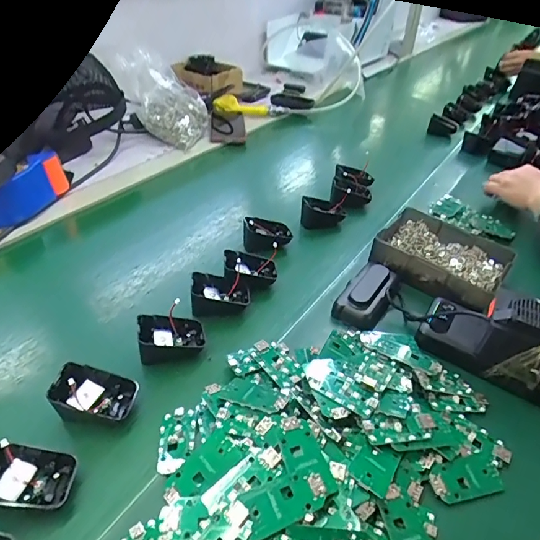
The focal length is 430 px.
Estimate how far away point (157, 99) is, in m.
0.84
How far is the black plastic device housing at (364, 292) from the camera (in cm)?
52.0
